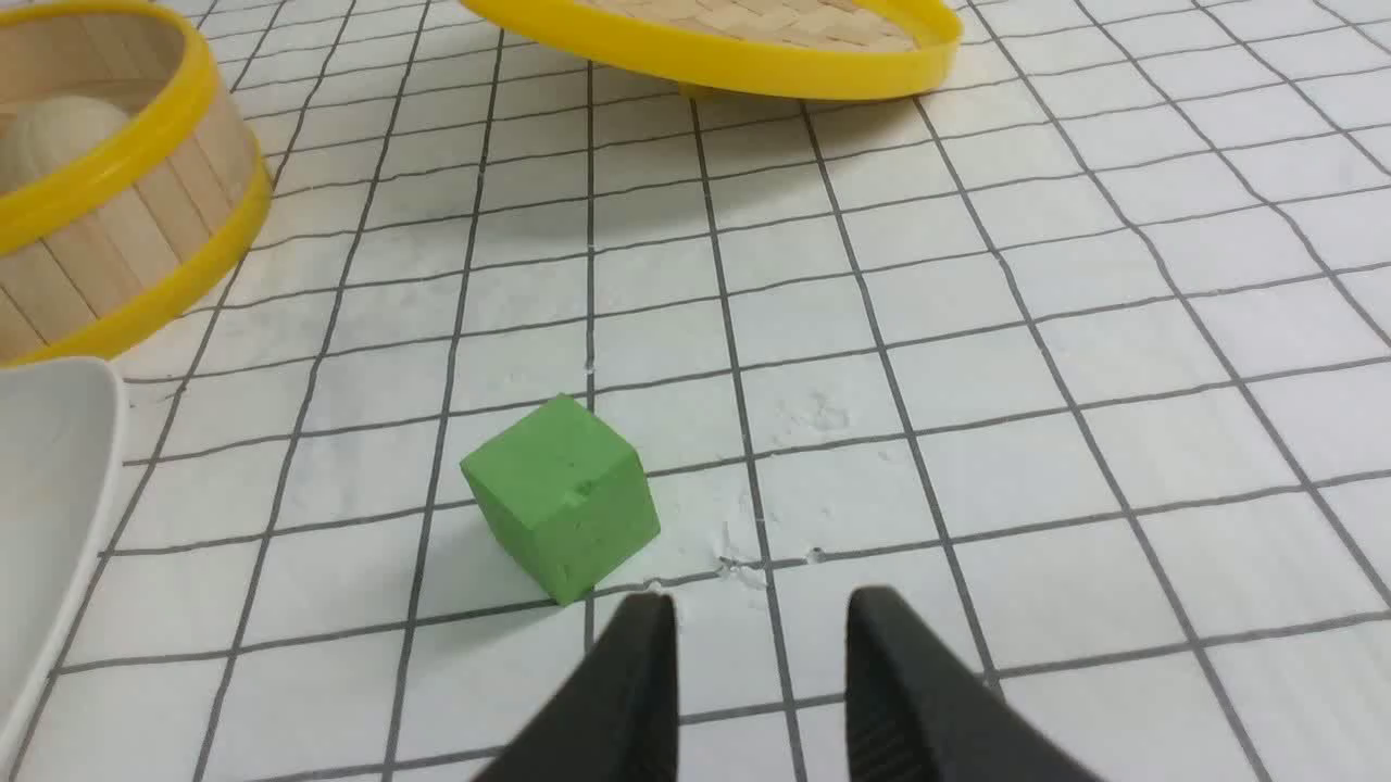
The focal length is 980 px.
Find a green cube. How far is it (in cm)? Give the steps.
Location: (560, 499)
Edges: (517, 422), (615, 569)
Size in pixels = √((615 - 517)² + (569 - 422)²) = 177 px
True size ≈ 4.7 cm
Depth = focal length × true size / size in pixels = 980 × 4.7 / 177 = 26.0 cm
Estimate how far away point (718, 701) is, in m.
0.235
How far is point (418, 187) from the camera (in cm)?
42.9
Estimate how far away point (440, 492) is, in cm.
29.6
